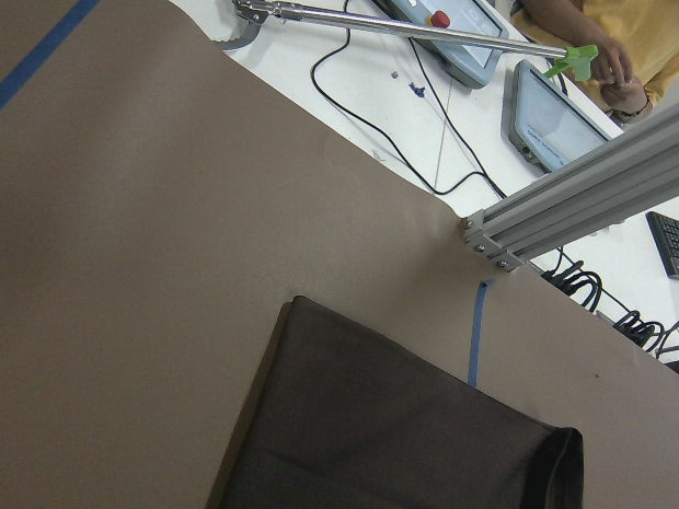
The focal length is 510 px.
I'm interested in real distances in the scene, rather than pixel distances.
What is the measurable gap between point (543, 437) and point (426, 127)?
443mm

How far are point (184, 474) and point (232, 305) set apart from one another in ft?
0.344

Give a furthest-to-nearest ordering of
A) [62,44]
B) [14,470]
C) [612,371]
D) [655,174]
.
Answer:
[612,371] > [655,174] > [62,44] > [14,470]

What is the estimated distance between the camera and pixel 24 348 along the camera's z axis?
0.861 feet

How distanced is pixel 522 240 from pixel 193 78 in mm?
319

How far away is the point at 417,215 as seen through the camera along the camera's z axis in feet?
1.573

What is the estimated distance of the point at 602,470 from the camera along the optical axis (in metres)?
0.501

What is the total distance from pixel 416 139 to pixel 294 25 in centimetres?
21.8

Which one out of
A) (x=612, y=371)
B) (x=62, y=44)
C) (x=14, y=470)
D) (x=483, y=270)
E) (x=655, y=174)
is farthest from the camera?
(x=612, y=371)

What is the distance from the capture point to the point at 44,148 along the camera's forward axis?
0.305 metres

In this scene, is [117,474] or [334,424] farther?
[334,424]

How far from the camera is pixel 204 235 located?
345 millimetres

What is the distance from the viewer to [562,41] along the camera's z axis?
4.126 feet

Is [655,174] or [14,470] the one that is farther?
[655,174]

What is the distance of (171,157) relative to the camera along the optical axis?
1.157 ft

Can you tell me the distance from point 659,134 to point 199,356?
358 millimetres

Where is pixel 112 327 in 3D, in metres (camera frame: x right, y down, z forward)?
(-0.129, 0.042, 0.290)

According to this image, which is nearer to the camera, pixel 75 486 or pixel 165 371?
pixel 75 486

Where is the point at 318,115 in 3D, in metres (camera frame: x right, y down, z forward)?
(-0.025, -0.166, 0.608)

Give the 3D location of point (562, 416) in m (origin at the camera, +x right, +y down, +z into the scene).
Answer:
(0.218, 0.158, 0.495)

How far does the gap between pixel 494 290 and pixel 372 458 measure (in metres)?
0.225

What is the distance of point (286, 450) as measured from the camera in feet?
1.053

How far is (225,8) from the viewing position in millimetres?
582
